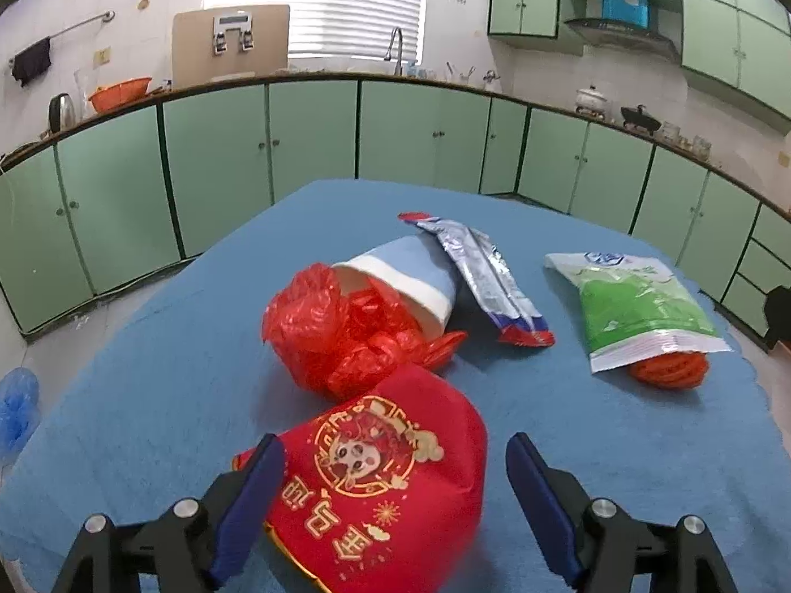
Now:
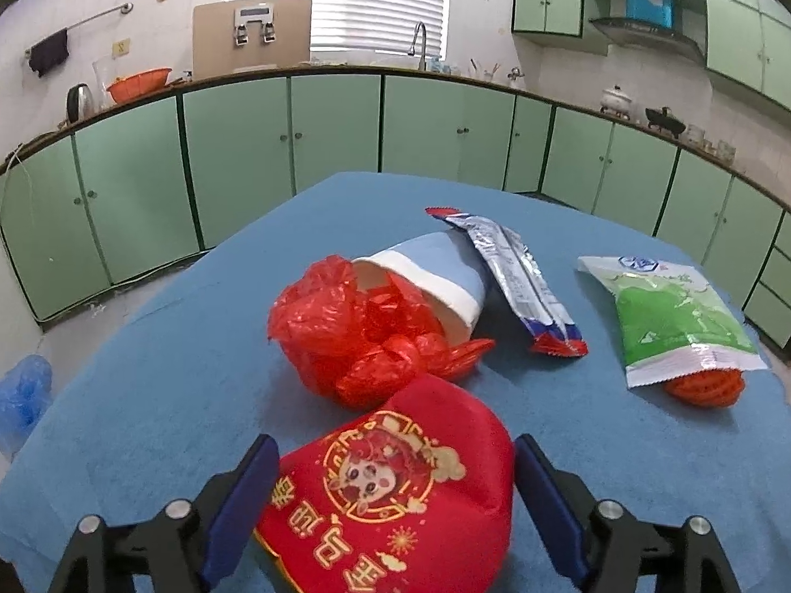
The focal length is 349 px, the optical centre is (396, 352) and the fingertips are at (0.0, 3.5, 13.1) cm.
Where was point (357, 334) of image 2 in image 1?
[343, 333]
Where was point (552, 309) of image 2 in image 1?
[519, 304]
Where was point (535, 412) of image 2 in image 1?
[502, 397]
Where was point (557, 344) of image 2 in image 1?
[523, 335]
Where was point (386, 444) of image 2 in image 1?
[372, 425]
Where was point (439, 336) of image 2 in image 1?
[416, 332]
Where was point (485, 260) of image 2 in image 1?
[454, 261]
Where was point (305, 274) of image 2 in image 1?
[292, 281]
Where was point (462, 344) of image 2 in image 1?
[437, 338]
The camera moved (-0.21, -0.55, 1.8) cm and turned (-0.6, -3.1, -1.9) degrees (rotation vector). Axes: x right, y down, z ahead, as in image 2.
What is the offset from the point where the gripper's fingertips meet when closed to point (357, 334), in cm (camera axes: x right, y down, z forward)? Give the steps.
In image 1: (343, 333)
Lens distortion: small
Corrected for the turn = (343, 333) rotated by (0.6, 3.1, 1.9) degrees = (363, 328)
Shift in x = 363 - 357 = 6 px, too small to triangulate
Depth ≈ 14.7 cm
Right of the camera = (x - centre x) * depth / focal length = (357 - 396) * 14.7 / 349 = -1.6 cm
Down from the camera = (y - centre y) * depth / focal length = (334 - 352) * 14.7 / 349 = -0.8 cm
Offset = (right, down, depth) - fingertips = (-1.6, -0.8, 14.7) - (0.0, 3.5, 13.1) = (-1.6, -4.3, 1.6) cm
If I closed now, would that point be between the fingertips? no
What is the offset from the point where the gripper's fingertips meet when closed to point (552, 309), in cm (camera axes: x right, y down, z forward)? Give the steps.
In image 1: (519, 304)
Lens distortion: too large to triangulate
Depth ≈ 20.5 cm
Right of the camera ≈ 9.9 cm
Down from the camera ≈ -2.7 cm
Offset = (right, down, depth) - fingertips = (9.9, -2.7, 20.5) - (0.0, 3.5, 13.1) = (9.9, -6.2, 7.4) cm
If I closed now, would that point be between the fingertips? no
